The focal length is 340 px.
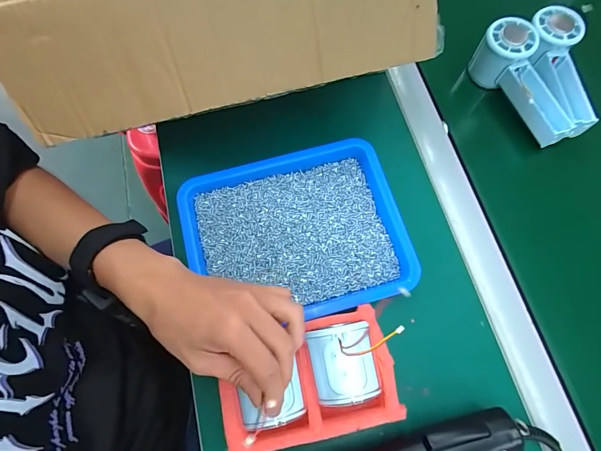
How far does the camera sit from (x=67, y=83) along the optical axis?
0.272 meters

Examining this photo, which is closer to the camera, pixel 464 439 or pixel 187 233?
pixel 464 439

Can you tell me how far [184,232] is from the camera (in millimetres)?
351

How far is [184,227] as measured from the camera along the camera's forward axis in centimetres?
35.2

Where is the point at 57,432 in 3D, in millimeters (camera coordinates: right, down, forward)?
(-195, 166, 276)

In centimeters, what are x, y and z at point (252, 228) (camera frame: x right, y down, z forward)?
(-5.0, 0.3, 36.1)

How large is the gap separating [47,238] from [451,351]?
1.267ft

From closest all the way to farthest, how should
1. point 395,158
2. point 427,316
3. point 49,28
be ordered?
point 49,28 < point 427,316 < point 395,158

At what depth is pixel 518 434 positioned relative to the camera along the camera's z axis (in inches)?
11.11

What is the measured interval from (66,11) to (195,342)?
25.7cm

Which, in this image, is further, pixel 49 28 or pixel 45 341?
pixel 45 341

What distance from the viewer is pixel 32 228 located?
0.293m

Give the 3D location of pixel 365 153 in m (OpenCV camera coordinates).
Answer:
(0.073, -0.080, 0.382)

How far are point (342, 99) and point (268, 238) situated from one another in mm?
206

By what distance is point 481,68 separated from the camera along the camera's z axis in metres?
0.428

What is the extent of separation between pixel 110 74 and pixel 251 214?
0.570ft

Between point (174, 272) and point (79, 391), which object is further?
point (79, 391)

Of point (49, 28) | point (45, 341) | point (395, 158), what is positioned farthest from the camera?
point (395, 158)

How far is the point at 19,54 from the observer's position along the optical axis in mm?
262

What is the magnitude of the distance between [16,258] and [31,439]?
0.134m

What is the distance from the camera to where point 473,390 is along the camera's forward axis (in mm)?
320

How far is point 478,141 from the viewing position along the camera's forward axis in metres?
0.506

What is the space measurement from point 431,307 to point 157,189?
24.06 inches
